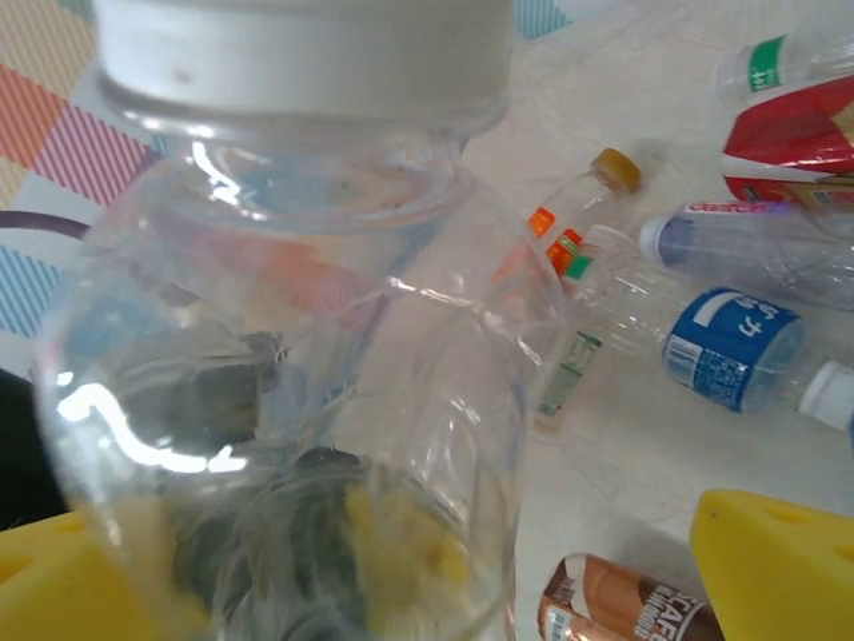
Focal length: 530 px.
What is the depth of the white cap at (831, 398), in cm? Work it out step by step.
True size ≈ 2.9 cm
Edge pixels: (822, 421), (845, 367)
Apparent size = √((845 − 822)² + (421 − 367)²) = 59 px
Distance = focal length × true size ÷ apparent size = 530 × 2.9 ÷ 59 = 26.1 cm
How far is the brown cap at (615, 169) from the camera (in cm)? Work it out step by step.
True size ≈ 4.1 cm
Edge pixels: (599, 155), (637, 187)
Apparent size = √((637 − 599)² + (187 − 155)²) = 50 px
Distance = focal length × true size ÷ apparent size = 530 × 4.1 ÷ 50 = 43.5 cm
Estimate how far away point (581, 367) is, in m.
0.418
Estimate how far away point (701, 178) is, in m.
0.402
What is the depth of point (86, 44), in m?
0.573
